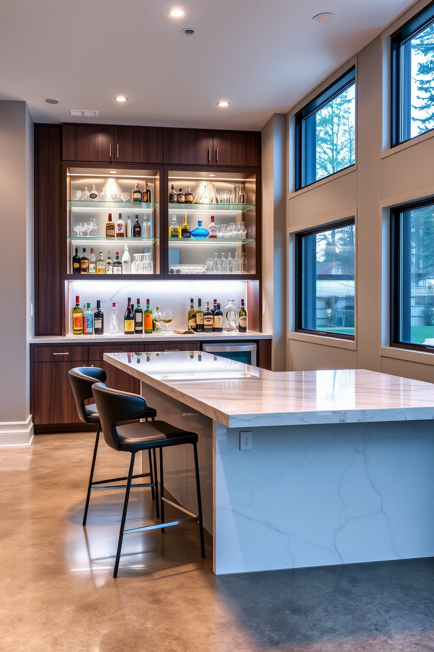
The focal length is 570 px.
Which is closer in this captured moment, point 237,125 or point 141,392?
point 141,392

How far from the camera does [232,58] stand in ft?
14.1

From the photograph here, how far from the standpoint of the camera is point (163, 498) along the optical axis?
3041 millimetres

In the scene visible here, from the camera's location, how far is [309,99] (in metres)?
5.07

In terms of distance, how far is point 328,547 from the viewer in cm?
253

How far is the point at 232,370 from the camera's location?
129 inches

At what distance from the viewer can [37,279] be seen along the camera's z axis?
578cm

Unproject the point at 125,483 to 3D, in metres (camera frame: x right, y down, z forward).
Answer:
(-0.63, 1.08, 3.93)

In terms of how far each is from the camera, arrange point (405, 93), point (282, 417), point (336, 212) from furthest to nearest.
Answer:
point (336, 212) > point (405, 93) > point (282, 417)

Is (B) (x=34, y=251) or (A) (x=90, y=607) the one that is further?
(B) (x=34, y=251)

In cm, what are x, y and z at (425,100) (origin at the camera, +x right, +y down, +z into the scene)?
(129, -138, 353)

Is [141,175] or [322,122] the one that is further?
[141,175]

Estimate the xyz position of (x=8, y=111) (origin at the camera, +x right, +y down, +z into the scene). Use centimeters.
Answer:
(-188, -193, 517)

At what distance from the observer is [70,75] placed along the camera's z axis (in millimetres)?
4559

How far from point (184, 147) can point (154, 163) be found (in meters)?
0.36

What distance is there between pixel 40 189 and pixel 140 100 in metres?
1.42

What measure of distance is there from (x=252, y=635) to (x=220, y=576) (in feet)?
1.46

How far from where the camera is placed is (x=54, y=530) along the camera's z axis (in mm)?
3078

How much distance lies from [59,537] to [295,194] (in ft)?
12.2

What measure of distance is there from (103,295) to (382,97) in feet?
11.5

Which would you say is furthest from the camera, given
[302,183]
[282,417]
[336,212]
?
[302,183]

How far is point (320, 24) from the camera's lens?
3.79 metres

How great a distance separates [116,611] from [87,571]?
42 centimetres
